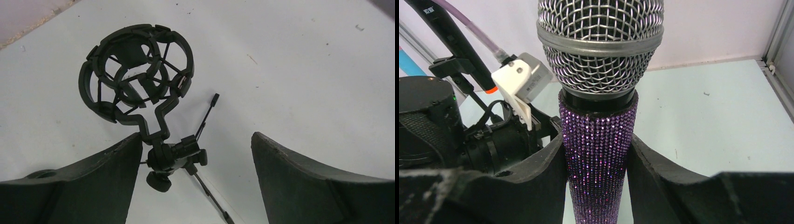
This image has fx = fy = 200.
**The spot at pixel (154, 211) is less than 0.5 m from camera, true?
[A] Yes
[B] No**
[A]

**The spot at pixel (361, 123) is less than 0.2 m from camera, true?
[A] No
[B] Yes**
[A]

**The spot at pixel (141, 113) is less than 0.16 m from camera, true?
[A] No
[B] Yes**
[A]

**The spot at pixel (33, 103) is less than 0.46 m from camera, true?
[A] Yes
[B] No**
[A]

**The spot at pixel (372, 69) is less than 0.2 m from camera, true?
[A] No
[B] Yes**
[A]

